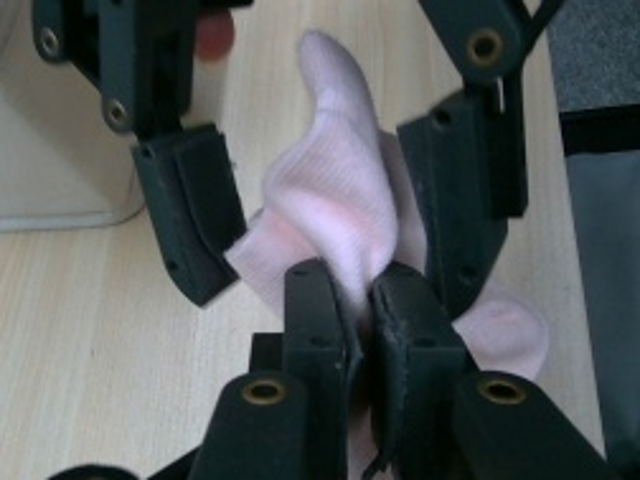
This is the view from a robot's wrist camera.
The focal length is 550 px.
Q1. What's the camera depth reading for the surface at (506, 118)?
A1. It's about 3.5 in away.

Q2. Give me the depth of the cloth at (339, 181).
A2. 3.8 in.

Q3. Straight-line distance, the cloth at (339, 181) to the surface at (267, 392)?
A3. 1.6 in

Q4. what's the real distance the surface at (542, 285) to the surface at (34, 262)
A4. They're about 8.2 in apart.

